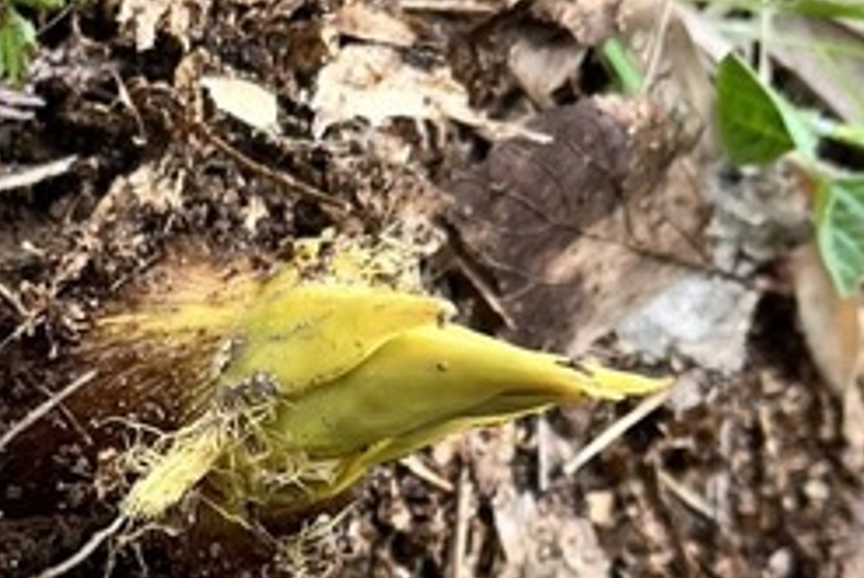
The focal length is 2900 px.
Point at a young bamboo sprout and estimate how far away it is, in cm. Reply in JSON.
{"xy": [313, 383], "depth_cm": 35.4}
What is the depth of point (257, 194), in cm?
40.6
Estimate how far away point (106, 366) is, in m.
0.378
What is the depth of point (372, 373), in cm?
34.6
